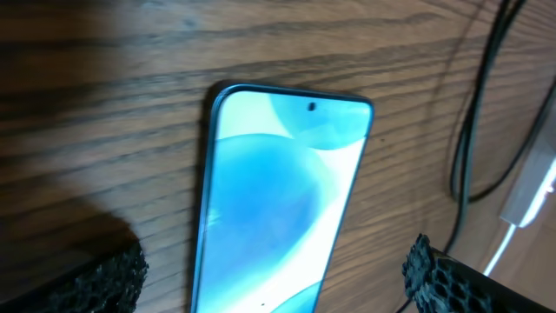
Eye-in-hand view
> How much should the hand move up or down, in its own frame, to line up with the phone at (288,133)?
0.035 meters up
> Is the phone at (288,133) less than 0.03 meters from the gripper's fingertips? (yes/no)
No
